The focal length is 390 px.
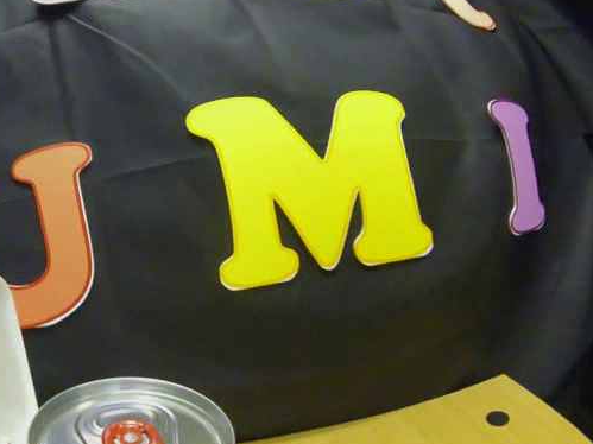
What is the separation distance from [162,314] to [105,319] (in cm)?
8.2

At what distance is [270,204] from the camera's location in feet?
1.720

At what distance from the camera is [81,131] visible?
47.6 centimetres

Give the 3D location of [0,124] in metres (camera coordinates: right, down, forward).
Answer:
(-0.417, -0.205, 0.440)

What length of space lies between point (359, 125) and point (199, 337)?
17.23 inches

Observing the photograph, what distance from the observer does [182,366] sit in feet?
1.581

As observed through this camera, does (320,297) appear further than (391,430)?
No

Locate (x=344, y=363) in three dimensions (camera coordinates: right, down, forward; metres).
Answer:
(0.088, 0.243, 0.569)

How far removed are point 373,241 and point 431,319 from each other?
7.73 inches

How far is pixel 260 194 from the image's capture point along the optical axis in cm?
52.2

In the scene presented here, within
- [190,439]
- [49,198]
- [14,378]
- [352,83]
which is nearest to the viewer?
[190,439]

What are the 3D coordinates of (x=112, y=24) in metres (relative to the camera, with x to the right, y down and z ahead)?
(-0.243, -0.393, 0.506)

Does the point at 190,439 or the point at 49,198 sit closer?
the point at 190,439

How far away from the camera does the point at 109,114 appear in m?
0.490

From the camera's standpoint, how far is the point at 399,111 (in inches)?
24.03

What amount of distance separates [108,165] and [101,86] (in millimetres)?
153

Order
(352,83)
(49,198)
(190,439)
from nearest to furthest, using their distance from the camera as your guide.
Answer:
(190,439) → (49,198) → (352,83)

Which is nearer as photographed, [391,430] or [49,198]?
[49,198]

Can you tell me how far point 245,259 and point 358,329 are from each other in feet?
0.707

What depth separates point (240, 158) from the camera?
0.519 metres

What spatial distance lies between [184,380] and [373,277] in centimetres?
33.1

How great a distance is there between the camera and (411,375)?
635mm

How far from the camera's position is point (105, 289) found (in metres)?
0.454
